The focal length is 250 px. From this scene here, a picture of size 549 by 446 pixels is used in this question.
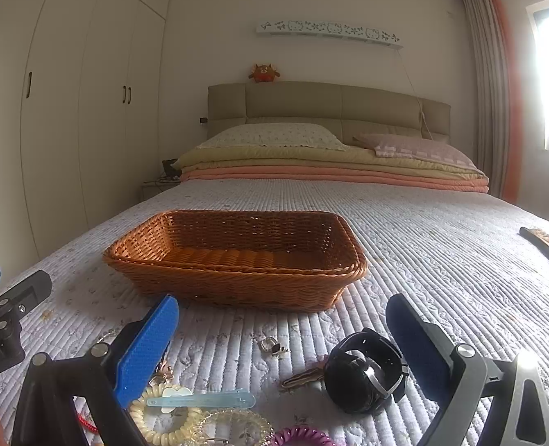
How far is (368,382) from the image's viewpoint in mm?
126

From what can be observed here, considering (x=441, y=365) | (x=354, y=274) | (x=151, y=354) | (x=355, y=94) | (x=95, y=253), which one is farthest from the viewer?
(x=355, y=94)

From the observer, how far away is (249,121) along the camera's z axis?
164.6 cm

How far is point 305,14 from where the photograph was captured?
4.873 ft

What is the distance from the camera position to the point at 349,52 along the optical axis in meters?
1.568

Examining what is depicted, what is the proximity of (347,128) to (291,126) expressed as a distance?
1.843ft

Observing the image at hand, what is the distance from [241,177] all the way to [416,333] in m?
1.133

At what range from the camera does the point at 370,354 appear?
16.6 centimetres

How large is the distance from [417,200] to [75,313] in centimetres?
98.2

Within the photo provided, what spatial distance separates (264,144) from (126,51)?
1.270m

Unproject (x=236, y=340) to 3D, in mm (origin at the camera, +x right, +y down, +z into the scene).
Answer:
(-36, 107, 212)

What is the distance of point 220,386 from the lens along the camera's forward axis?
161 mm

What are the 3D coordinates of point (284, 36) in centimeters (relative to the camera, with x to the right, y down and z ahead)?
(6.5, -144.9, 156.9)

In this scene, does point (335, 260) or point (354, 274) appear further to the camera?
point (335, 260)

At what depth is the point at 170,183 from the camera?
1.654 m

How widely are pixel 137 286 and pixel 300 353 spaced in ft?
0.632

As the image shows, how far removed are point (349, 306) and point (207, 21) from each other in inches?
89.59

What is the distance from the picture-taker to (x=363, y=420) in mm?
127

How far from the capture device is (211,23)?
1.551 m

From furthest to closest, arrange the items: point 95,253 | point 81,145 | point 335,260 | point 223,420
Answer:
1. point 81,145
2. point 95,253
3. point 335,260
4. point 223,420

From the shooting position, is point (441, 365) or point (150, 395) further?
point (150, 395)

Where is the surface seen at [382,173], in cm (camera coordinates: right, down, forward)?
(52.3, -24.1, 113.2)
